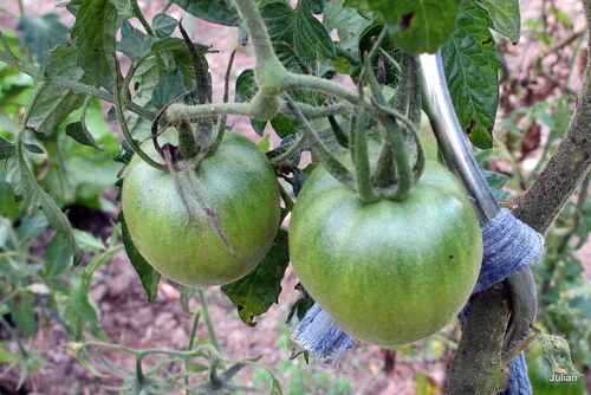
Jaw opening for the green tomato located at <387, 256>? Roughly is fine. 66 mm
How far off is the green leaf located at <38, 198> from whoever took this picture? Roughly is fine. 507 mm
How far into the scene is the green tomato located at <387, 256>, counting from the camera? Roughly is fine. 383 mm
